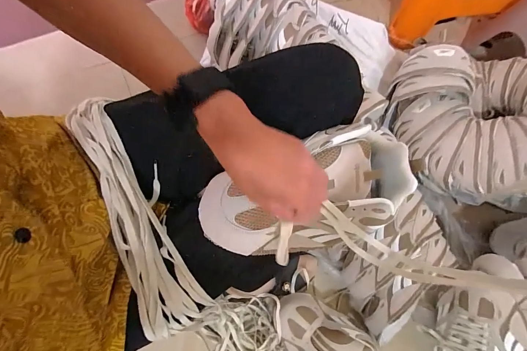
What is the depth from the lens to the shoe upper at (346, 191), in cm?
33.7
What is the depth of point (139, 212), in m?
0.331
